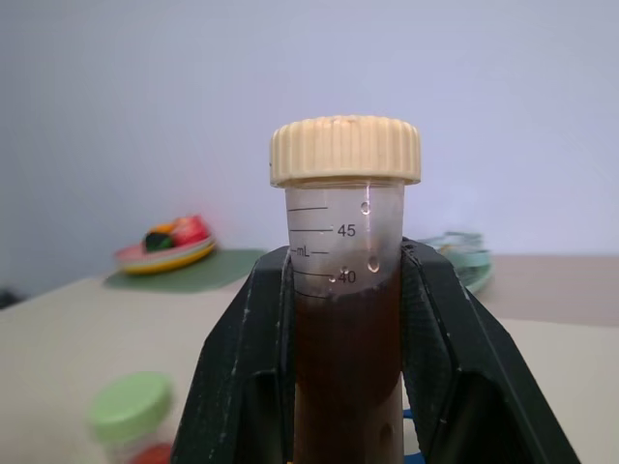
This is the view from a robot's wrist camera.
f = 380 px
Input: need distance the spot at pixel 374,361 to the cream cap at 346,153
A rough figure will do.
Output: 4 centimetres
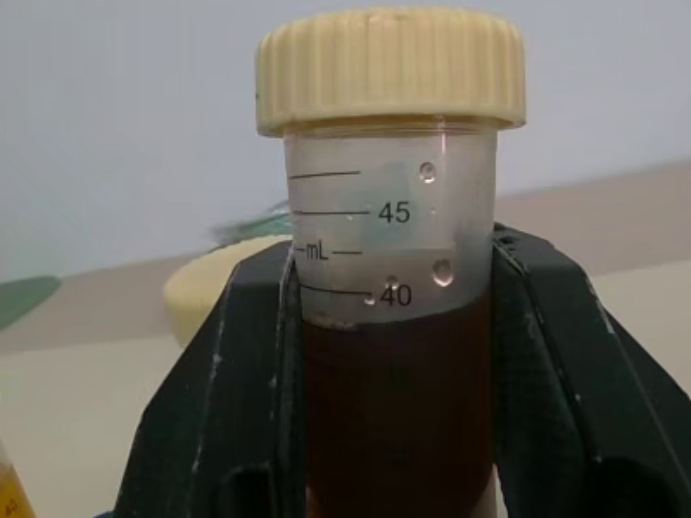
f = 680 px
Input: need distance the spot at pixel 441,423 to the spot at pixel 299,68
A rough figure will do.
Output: 4 centimetres
